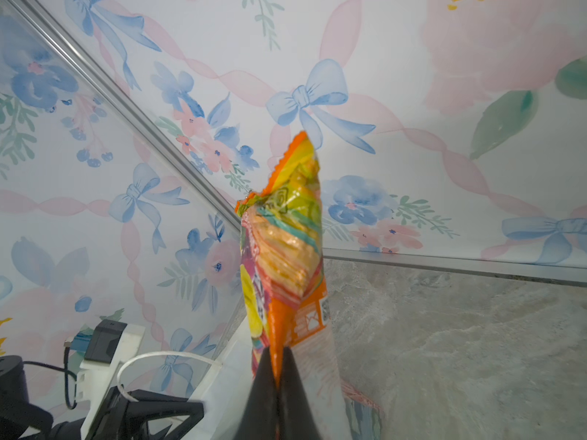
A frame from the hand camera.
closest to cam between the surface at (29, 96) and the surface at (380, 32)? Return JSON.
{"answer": "surface at (380, 32)"}
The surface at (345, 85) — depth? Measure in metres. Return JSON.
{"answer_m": 0.341}
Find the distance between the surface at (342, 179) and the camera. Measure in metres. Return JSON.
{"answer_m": 0.477}
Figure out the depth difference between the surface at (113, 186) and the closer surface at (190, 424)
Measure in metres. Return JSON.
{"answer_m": 0.262}
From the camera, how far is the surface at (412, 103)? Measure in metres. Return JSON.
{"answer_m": 0.326}
